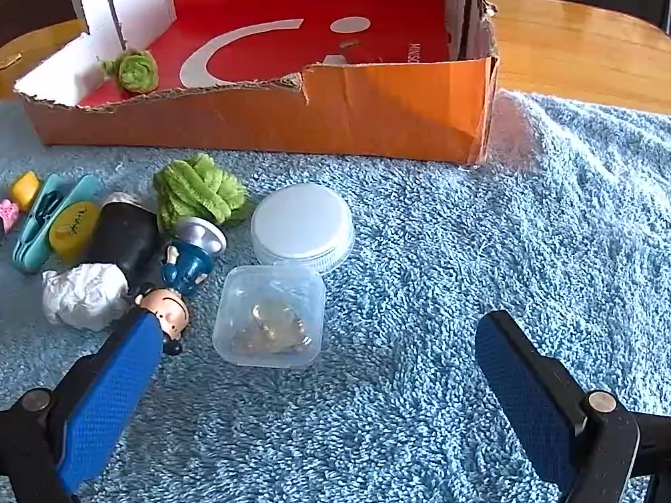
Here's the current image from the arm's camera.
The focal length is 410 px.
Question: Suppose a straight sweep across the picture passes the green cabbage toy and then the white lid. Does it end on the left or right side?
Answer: right

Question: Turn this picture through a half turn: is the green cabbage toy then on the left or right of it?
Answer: right

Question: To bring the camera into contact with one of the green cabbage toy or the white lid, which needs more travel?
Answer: the green cabbage toy

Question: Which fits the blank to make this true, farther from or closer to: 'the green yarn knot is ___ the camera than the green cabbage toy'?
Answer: closer to

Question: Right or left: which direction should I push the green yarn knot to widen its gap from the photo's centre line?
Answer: left

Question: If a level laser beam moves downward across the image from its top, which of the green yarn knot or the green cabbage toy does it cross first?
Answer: the green cabbage toy

